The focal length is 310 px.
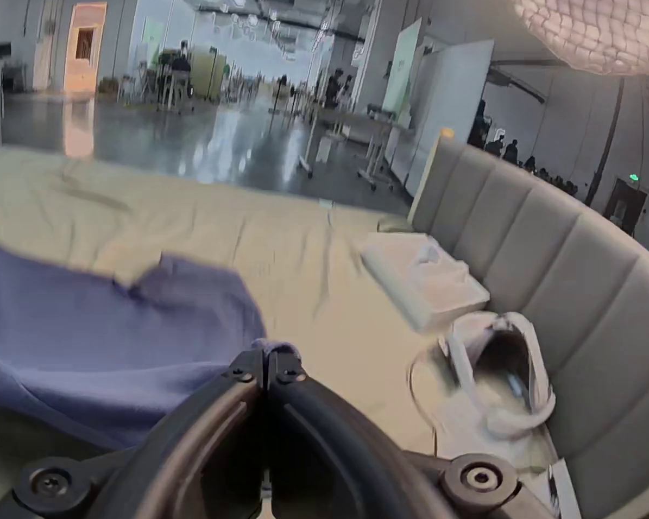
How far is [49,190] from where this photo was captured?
0.611 meters

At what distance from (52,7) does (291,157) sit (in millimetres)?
7084

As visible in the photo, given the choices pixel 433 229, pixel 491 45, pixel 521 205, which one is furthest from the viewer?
pixel 491 45

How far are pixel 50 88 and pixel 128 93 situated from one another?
2.456m

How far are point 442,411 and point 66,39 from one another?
8.784 m

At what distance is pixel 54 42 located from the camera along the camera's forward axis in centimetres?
401.6

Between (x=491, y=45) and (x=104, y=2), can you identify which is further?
(x=104, y=2)

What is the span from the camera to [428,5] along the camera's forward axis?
4530 mm

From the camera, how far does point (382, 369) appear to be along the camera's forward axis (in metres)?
0.510

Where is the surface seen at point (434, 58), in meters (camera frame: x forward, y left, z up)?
(3.170, -1.481, 2.386)

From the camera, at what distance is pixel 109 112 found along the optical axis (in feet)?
12.485

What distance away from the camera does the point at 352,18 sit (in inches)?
227.94

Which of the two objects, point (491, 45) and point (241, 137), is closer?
point (491, 45)

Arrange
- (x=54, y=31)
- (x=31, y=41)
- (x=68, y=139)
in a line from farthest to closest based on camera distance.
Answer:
(x=54, y=31), (x=31, y=41), (x=68, y=139)

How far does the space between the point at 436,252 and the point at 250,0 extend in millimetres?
7918

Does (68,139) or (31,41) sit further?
(31,41)

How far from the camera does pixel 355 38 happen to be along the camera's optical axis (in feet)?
19.376

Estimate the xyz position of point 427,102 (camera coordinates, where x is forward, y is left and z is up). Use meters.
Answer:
(3.324, -1.312, 1.826)

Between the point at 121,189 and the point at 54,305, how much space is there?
1.698ft

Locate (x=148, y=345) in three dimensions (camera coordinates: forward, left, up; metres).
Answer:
(0.394, 0.250, -0.133)

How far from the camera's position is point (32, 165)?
698mm

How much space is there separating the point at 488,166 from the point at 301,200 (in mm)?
622

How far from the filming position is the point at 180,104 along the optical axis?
5.014 metres
